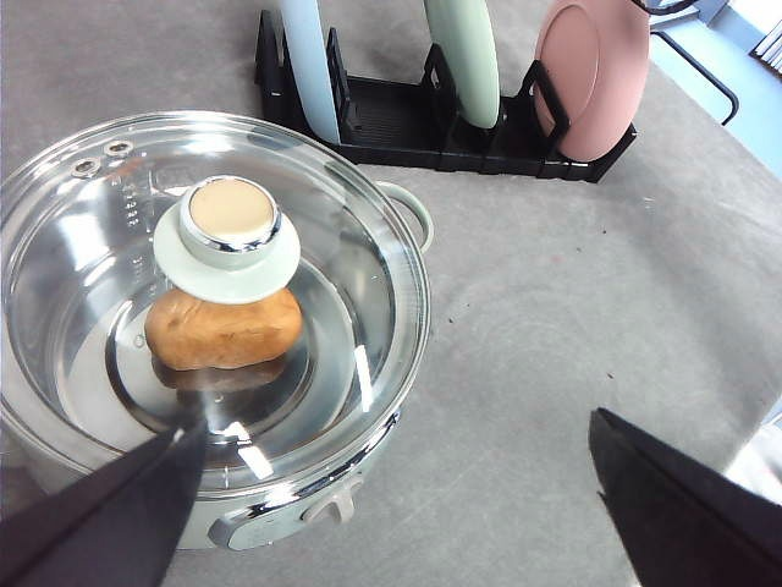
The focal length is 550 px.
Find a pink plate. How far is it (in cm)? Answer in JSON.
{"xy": [593, 73], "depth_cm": 55.7}
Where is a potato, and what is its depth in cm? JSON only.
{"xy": [226, 329], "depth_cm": 34.1}
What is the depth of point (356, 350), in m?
0.407
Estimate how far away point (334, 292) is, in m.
0.433
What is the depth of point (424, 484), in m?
0.429
